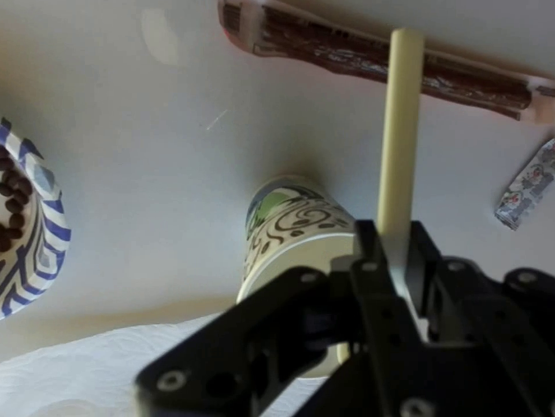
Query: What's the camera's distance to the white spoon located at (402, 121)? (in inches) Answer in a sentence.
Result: The estimated depth of the white spoon located at (402, 121) from the camera is 5.7 inches.
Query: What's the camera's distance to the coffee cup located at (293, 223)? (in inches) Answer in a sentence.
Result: The estimated depth of the coffee cup located at (293, 223) from the camera is 8.0 inches.
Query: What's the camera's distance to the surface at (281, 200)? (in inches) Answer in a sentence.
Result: The estimated depth of the surface at (281, 200) from the camera is 9.5 inches.
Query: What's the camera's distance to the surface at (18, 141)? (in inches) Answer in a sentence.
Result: The estimated depth of the surface at (18, 141) from the camera is 9.2 inches.
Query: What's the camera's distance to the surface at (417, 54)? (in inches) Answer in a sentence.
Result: The estimated depth of the surface at (417, 54) from the camera is 5.5 inches.
